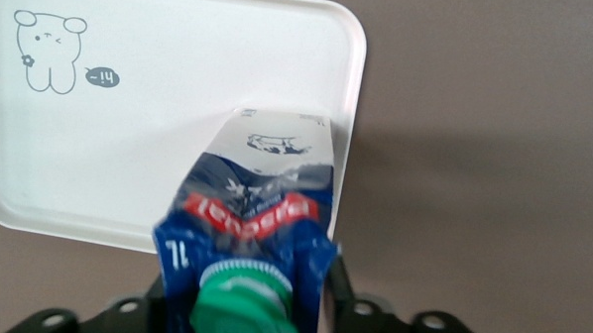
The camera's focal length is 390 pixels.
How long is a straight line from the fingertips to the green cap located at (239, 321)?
About 6.1 cm

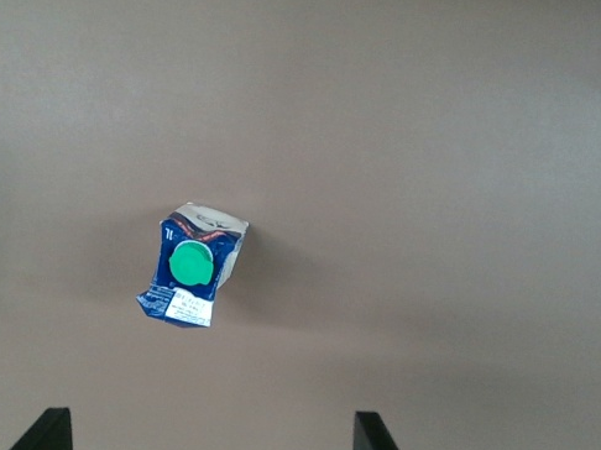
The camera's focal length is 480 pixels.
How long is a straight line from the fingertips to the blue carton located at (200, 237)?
About 23.0 cm

